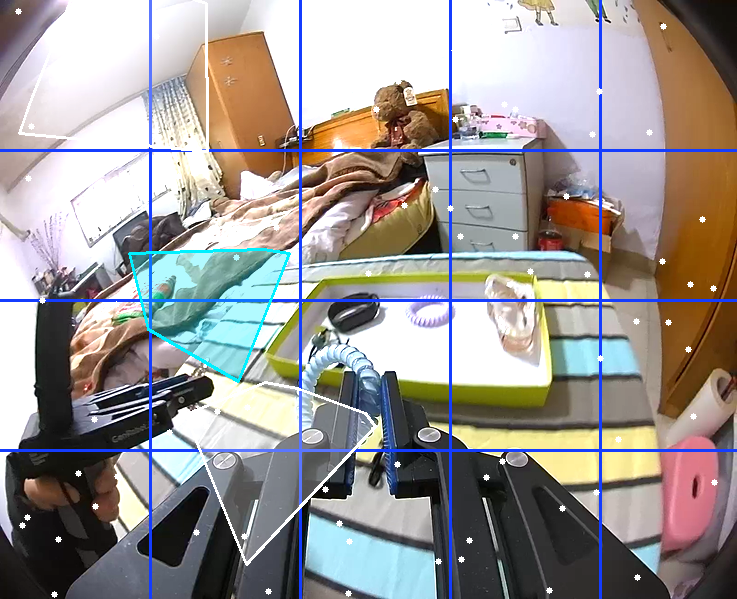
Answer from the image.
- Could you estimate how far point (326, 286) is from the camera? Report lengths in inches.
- I'd say 15.6 inches.
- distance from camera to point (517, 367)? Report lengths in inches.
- That's 9.1 inches.
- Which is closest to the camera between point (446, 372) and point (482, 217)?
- Point (446, 372) is in front.
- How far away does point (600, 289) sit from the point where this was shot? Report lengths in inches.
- 10.5 inches or so.
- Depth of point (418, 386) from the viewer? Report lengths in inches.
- The camera is 8.8 inches from point (418, 386).
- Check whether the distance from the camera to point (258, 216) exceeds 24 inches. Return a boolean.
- True
